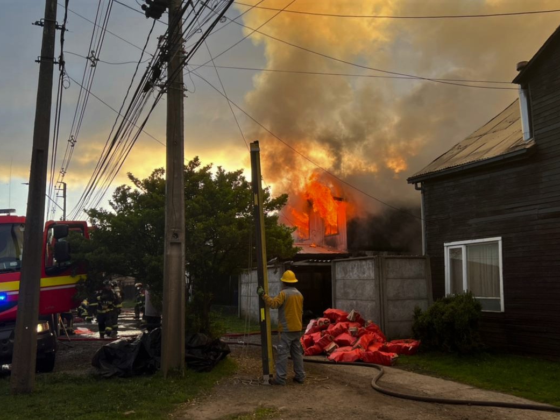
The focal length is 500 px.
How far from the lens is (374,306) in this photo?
12632 millimetres

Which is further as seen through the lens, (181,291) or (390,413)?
(181,291)

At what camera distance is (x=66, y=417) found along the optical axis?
641 cm

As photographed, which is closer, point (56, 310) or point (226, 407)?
point (226, 407)

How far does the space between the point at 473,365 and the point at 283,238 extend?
5.10 meters

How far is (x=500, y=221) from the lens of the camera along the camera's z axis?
37.1 feet

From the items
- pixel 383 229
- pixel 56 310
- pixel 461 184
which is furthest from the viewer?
pixel 383 229

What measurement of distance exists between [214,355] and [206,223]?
265 cm

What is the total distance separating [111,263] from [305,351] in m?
4.70

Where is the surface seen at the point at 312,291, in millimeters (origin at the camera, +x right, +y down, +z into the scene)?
(1286, 3249, 19747)

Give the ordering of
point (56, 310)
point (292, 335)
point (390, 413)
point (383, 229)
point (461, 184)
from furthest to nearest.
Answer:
1. point (383, 229)
2. point (461, 184)
3. point (56, 310)
4. point (292, 335)
5. point (390, 413)

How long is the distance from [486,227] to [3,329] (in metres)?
10.2

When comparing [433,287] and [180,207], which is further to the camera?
[433,287]

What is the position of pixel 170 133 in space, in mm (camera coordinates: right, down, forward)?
(-2004, -1397, 9189)

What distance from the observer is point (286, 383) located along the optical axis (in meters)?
8.20

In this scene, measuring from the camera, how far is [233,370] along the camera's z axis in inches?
363

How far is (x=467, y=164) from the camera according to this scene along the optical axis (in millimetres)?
11920

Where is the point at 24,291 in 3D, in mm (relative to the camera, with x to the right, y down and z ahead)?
(-4026, 1282, 8007)

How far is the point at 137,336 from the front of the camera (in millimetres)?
9715

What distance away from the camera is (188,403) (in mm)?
7051

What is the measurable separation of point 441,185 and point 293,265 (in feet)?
24.4

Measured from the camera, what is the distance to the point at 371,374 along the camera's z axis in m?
9.05

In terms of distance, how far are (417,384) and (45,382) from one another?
20.6ft
